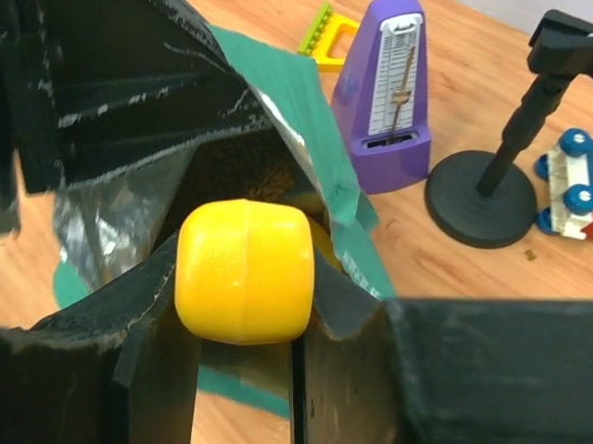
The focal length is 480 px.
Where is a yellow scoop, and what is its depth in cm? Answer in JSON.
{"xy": [244, 272], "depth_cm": 7.8}
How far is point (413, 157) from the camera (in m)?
0.48
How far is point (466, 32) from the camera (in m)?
0.62
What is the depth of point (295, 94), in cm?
16.1
